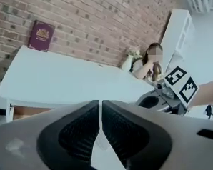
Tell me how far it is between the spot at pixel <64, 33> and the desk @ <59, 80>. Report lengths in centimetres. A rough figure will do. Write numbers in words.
forty-eight centimetres

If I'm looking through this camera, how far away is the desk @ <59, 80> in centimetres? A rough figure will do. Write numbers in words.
fifty-five centimetres

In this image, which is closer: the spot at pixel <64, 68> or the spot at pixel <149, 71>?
the spot at pixel <64, 68>

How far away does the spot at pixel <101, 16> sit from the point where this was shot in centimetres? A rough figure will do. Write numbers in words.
eighty-seven centimetres

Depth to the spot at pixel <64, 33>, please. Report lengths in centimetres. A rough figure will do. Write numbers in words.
seventy-nine centimetres

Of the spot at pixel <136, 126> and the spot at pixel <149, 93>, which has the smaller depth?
the spot at pixel <136, 126>

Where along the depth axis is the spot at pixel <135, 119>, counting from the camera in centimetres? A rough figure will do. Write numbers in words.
eight centimetres

